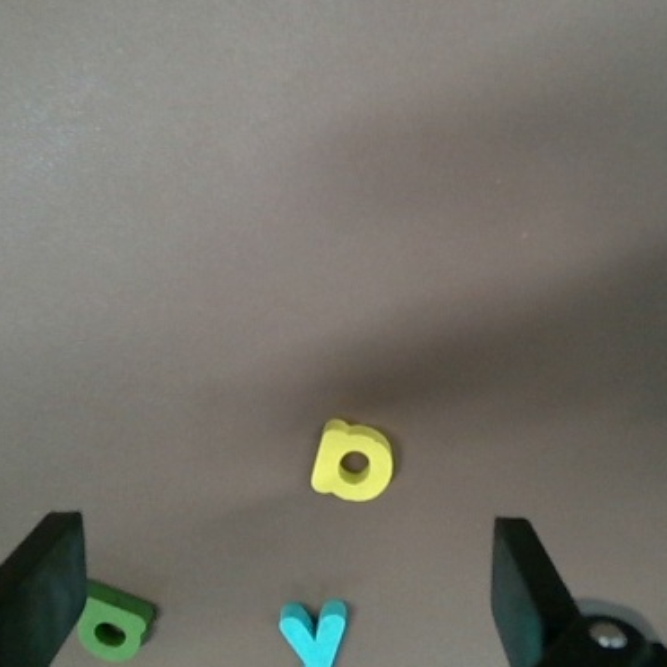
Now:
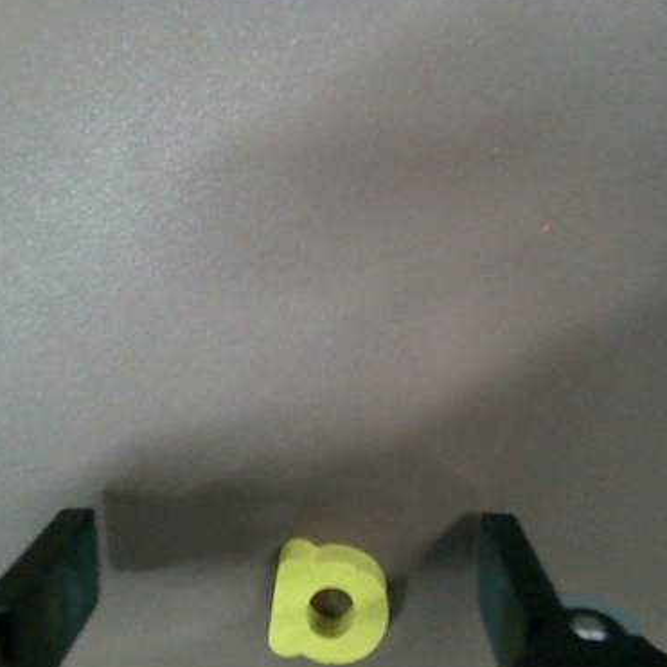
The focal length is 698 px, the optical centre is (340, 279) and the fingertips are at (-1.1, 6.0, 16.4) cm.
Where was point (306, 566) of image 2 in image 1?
[340, 436]
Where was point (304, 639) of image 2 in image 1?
[335, 482]
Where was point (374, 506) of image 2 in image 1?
[390, 400]
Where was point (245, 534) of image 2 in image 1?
[301, 412]
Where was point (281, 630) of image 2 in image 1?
[320, 475]
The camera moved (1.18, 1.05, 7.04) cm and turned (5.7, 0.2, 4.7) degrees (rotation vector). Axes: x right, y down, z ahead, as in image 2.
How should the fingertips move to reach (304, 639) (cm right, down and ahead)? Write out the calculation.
Match in image 1: (335, 482)
Lens distortion: small
Corrected for the turn = (335, 482) rotated by (-5.7, -0.2, -4.7) degrees = (352, 560)
Shift in y = 560 - 639 = -79 px
Pixels from centre = 560 - 279 = 281 px
Depth = (focal length * move down - pixels from centre * move ahead) / shift = (698 * 1.05 - 281 * 7.04) / (-79) = (732.9 - 1978.24) / (-79) = -1245.34 / (-79) = 15.8 cm
Right of the camera = (x - centre x) * depth / focal length = (304 - 340) * 15.8 / 698 = -0.8 cm
Down from the camera = (y - centre y) * depth / focal length = (639 - 279) * 15.8 / 698 = 8.1 cm
Offset = (right, down, depth) - fingertips = (-0.8, 8.1, 15.8) - (-1.1, 6.0, 16.4) = (0.3, 2.1, -0.6) cm
If I closed now, would that point be between the fingertips? no
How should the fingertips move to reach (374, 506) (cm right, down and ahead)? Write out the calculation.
Match in image 1: (390, 400)
Lens distortion: small
Corrected for the turn = (390, 400) rotated by (-5.7, -0.2, -4.7) degrees = (401, 468)
Shift in y = 468 - 506 = -38 px
Pixels from centre = 468 - 279 = 189 px
Depth = (focal length * move down - pixels from centre * move ahead) / shift = (698 * 1.05 - 189 * 7.04) / (-38) = (732.9 - 1330.56) / (-38) = -597.66 / (-38) = 15.7 cm
Right of the camera = (x - centre x) * depth / focal length = (374 - 340) * 15.7 / 698 = 0.8 cm
Down from the camera = (y - centre y) * depth / focal length = (506 - 279) * 15.7 / 698 = 5.1 cm
Offset = (right, down, depth) - fingertips = (0.8, 5.1, 15.7) - (-1.1, 6.0, 16.4) = (1.9, -0.9, -0.7) cm
If I closed now, would that point be between the fingertips? yes
